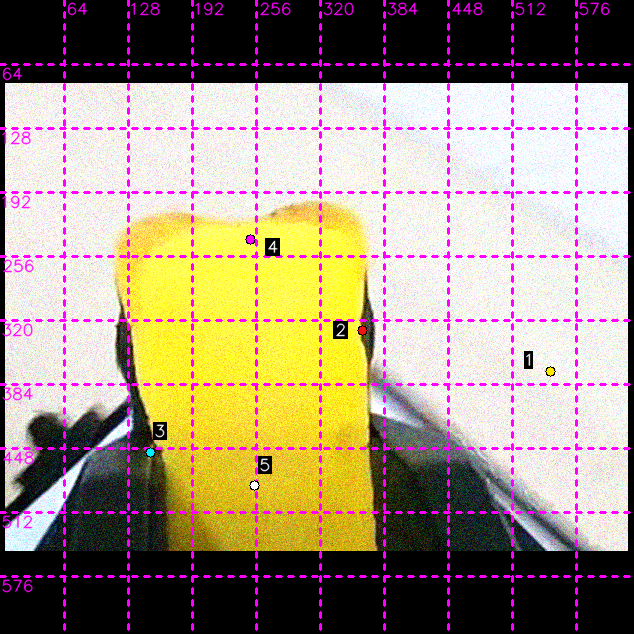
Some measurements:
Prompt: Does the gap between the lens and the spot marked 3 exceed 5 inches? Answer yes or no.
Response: No.

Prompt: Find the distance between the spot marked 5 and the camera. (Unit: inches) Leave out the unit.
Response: 3.4

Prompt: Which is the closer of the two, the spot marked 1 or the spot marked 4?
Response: spot marked 4

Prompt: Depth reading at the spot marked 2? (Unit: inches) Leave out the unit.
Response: 3.7

